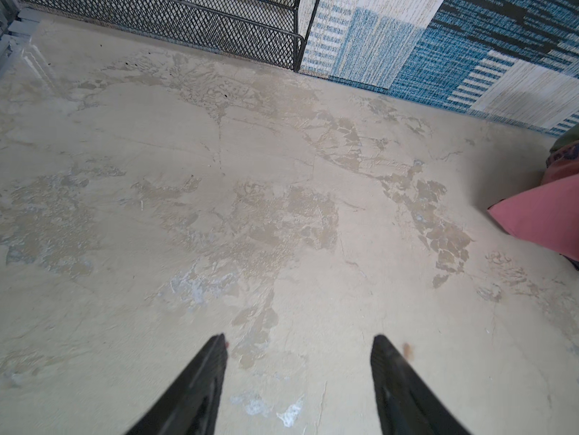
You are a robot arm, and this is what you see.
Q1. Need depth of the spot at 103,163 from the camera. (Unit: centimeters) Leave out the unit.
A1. 29.2

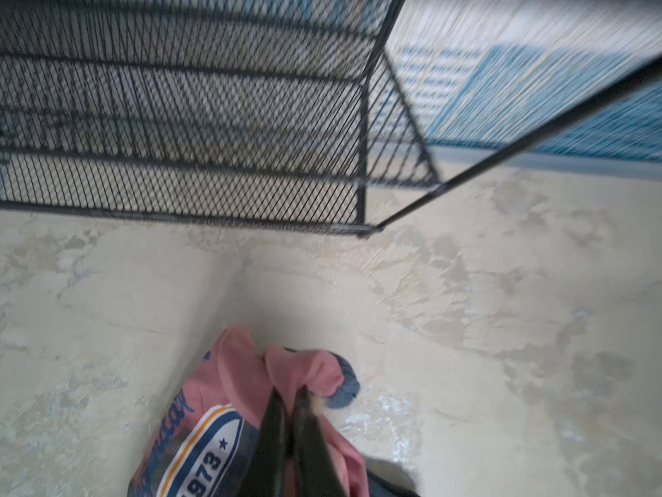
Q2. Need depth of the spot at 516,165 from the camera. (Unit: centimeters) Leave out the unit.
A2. 33.4

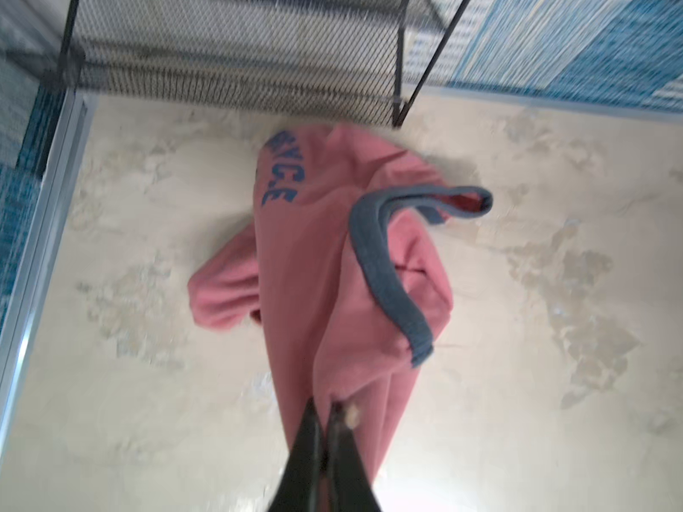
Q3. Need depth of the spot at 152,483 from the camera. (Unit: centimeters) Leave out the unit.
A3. 27.6

